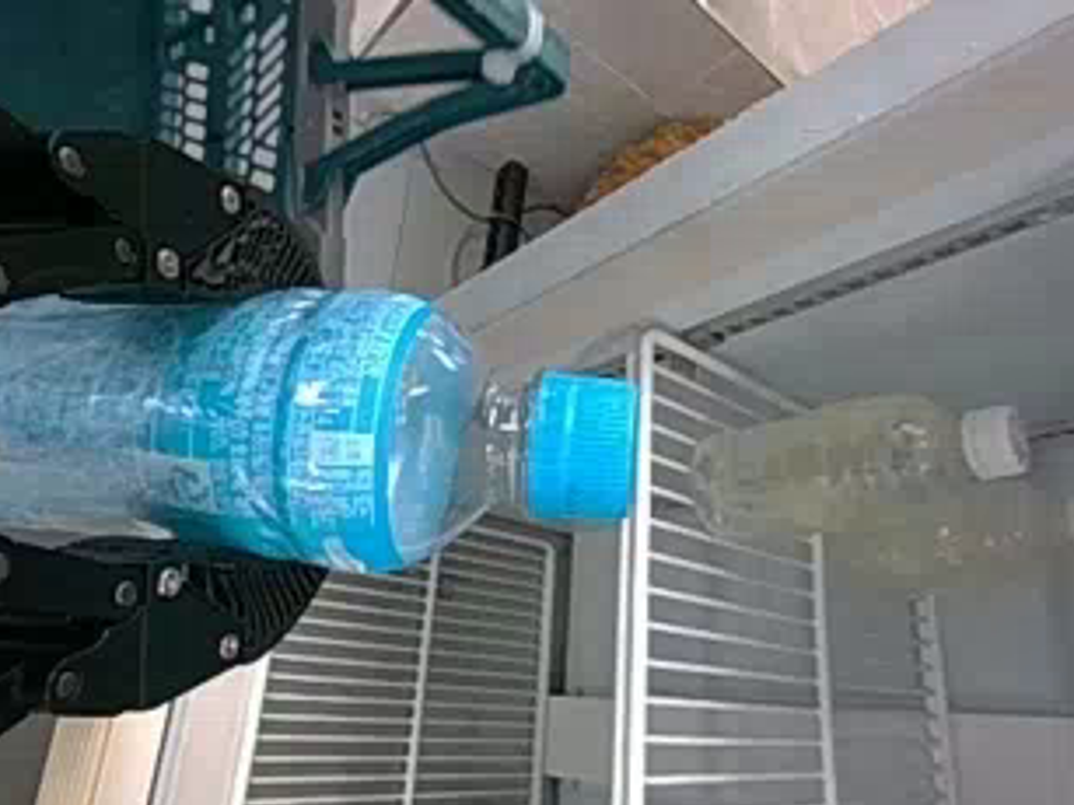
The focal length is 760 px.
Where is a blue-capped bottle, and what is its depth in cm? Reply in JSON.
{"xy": [292, 428], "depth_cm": 13.4}
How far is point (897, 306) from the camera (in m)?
0.381
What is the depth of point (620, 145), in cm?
132.5
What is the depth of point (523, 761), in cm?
85.0
